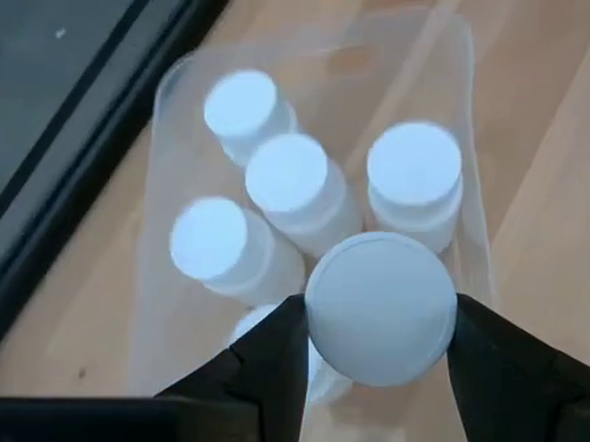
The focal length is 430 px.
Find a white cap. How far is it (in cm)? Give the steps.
Pixel: (380, 290)
Edge pixels: (380, 232), (380, 385)
Apparent size = 385 − 232 = 153 px
True size ≈ 3.6 cm
Depth = focal length × true size / apparent size = 430 × 3.6 / 153 = 10.1 cm
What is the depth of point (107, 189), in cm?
28.9
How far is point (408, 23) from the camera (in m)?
0.27
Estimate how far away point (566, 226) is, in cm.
21.4
